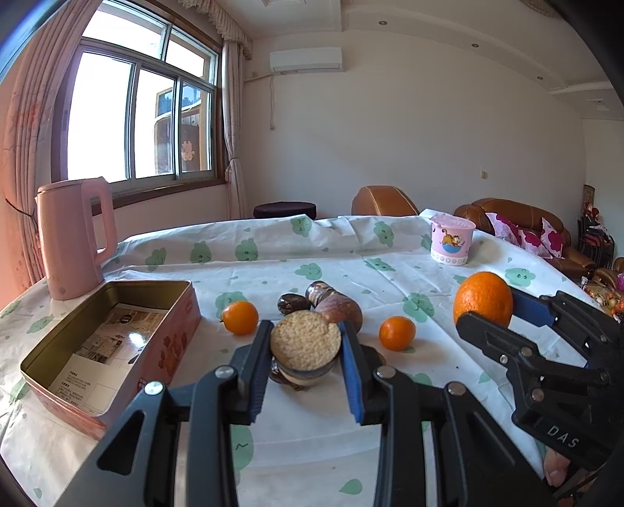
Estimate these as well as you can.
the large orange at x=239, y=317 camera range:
236 millimeters
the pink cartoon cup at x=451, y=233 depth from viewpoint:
395 millimeters
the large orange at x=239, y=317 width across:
39 millimeters
